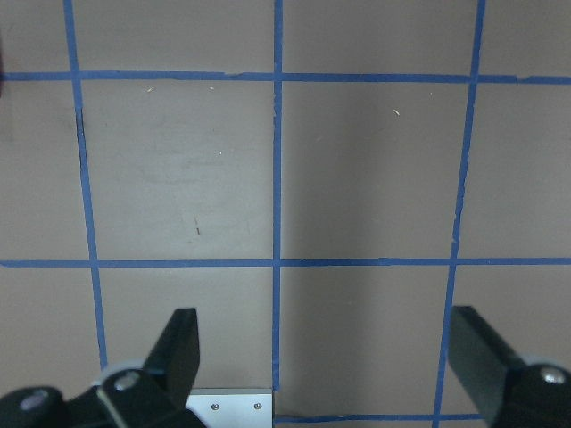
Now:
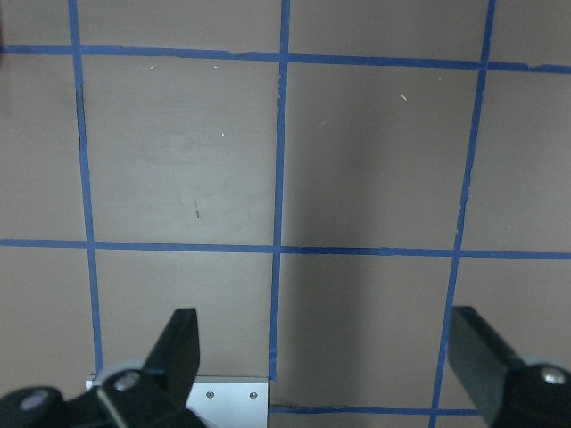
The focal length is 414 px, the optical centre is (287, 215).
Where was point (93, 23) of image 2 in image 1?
[91, 49]
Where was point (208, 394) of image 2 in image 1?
[213, 406]
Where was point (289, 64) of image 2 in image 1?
[283, 83]
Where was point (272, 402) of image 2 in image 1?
[277, 412]
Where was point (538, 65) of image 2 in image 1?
[527, 76]
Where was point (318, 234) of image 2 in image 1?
[316, 247]
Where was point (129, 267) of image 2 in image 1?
[133, 285]
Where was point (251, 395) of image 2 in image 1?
[255, 406]
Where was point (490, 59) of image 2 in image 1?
[480, 72]
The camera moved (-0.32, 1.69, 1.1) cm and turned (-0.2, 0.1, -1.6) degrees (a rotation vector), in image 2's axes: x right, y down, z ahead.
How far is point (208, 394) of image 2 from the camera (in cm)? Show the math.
Same point in image 1: (213, 406)
Lens distortion: small
With the camera's turn undone = (213, 406) rotated by (0.2, -0.1, 1.6) degrees = (207, 402)
Parallax in y = 402 - 394 = 8 px, too small to triangulate
Depth ~ 56.7 cm
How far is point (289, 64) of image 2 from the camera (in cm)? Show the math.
Same point in image 1: (283, 83)
Lens distortion: small
With the camera's turn undone = (283, 83) rotated by (0.2, -0.1, 1.6) degrees = (286, 81)
Parallax in y = 81 - 64 = 17 px
Pixels from centre = 81 - 215 = -134 px
Depth = (focal length * move down - pixels from centre * move ahead) / parallax = (414 * 1.69 - (-134) * 1.1) / 17 = (699.66 - (-147.4)) / 17 = 847.06 / 17 = 49.8 cm
